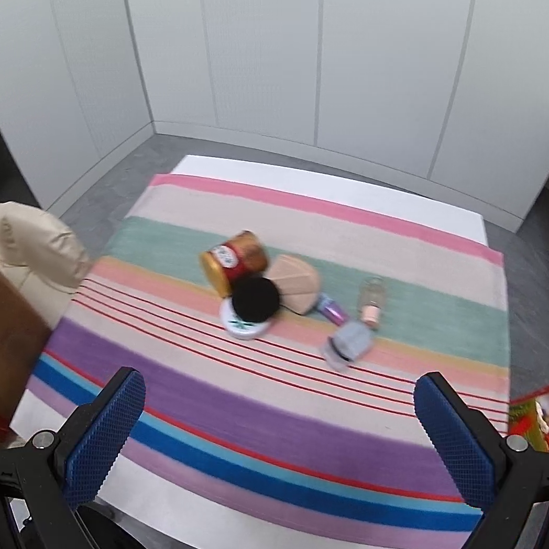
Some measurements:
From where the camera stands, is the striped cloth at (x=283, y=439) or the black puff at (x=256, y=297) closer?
the striped cloth
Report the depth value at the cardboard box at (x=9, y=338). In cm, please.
roughly 29.0 cm
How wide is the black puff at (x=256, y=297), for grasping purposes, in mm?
roughly 53 mm
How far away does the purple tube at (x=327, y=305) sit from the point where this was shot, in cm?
roughly 35.4 cm
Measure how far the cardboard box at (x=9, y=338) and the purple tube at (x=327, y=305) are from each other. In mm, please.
roughly 391 mm
